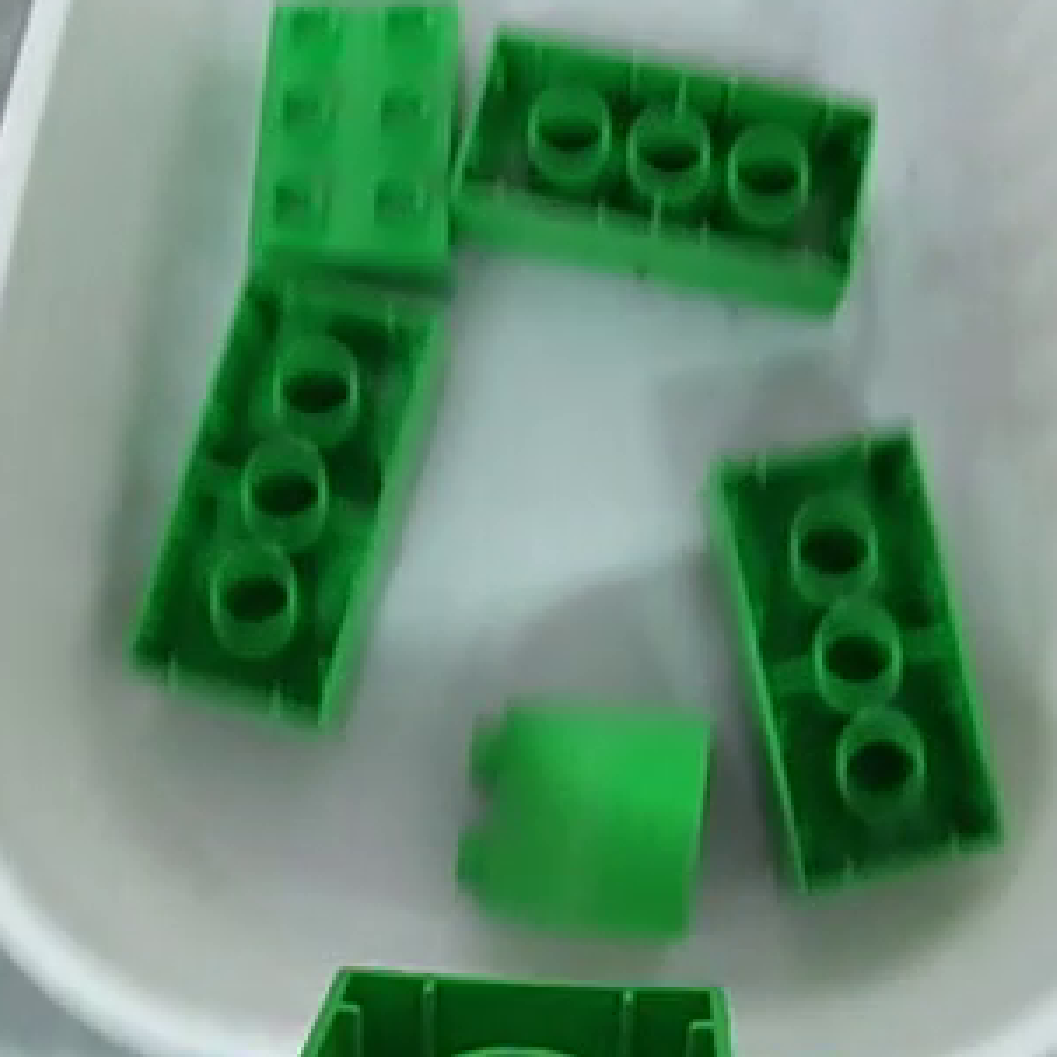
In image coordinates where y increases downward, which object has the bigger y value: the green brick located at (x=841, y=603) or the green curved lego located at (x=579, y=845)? The green curved lego
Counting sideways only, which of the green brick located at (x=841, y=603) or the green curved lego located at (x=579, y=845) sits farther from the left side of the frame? The green brick
